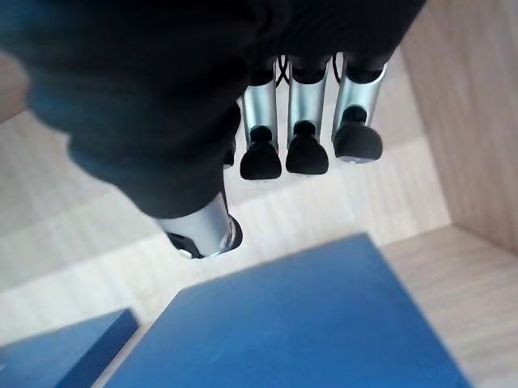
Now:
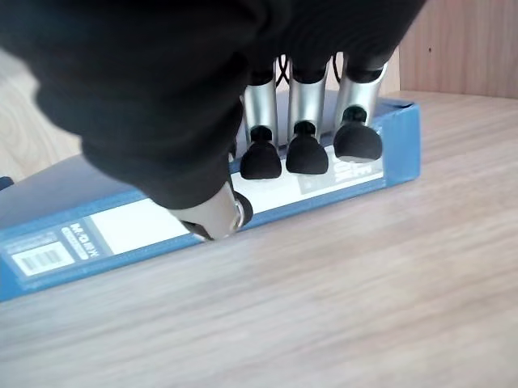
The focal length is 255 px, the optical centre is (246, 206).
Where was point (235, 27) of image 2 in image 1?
on the gripper
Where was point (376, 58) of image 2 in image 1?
on the gripper
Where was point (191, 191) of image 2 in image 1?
on the gripper
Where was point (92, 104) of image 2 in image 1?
on the gripper
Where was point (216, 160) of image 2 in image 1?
on the gripper
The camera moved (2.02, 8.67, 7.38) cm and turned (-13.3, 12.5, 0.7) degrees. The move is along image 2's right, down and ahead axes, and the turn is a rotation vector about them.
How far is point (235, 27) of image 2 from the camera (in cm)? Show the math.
Same point in image 1: it moves with the camera, so can't triangulate
Depth by eye: about 4.8 cm
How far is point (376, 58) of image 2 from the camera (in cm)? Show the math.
Same point in image 1: it moves with the camera, so can't triangulate
Depth by eye: about 8.4 cm
